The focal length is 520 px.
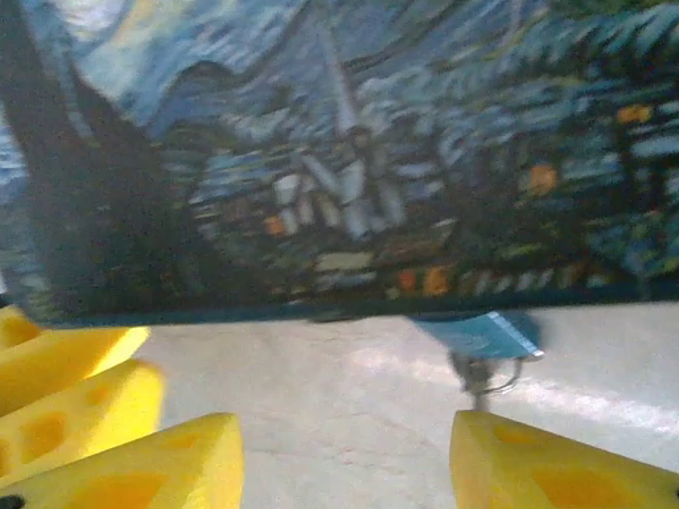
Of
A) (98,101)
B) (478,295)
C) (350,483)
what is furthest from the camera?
(350,483)

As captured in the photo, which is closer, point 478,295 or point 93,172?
point 478,295

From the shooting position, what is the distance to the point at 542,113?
0.051 metres

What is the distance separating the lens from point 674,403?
0.403ft

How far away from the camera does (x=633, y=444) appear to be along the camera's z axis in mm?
130

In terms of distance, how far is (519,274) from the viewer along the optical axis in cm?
5.7

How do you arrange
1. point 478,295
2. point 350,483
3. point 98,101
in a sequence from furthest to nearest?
point 350,483, point 98,101, point 478,295

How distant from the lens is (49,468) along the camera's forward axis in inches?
4.80

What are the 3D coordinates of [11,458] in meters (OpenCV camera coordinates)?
(-0.080, 0.049, 0.125)

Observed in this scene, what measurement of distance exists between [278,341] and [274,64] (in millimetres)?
131

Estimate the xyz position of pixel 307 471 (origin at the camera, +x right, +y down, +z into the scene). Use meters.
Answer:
(-0.012, 0.080, 0.193)

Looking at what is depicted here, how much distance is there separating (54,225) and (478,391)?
0.379 feet

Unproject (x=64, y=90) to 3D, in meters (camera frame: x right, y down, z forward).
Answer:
(-0.047, -0.028, 0.088)

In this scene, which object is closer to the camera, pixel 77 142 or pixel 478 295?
pixel 478 295

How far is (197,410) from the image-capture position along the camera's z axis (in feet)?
0.710

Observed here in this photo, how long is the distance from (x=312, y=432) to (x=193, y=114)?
0.140 meters

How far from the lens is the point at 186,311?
87 mm

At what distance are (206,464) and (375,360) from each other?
0.096 m

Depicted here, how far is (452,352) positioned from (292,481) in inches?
3.61

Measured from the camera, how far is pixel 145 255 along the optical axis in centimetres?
8.8

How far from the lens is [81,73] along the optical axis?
0.277 ft

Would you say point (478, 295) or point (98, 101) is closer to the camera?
point (478, 295)

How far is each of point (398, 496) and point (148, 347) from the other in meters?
0.120
